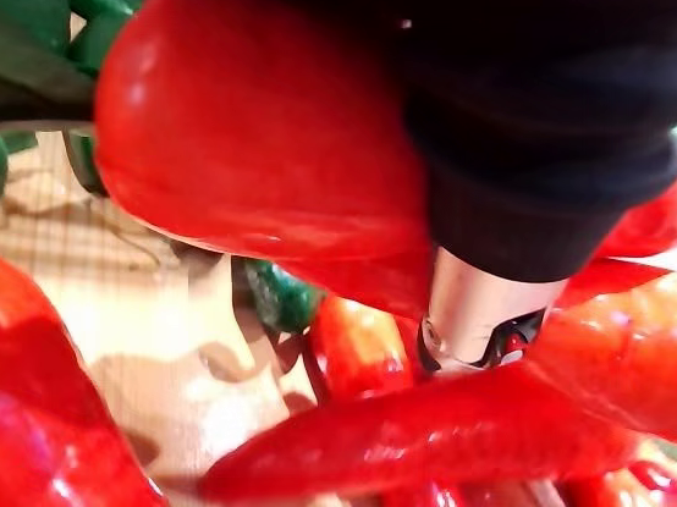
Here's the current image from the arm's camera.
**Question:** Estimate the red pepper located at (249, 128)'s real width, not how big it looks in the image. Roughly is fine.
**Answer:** 6 cm

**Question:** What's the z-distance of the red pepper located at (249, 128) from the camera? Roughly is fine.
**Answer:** 7 cm

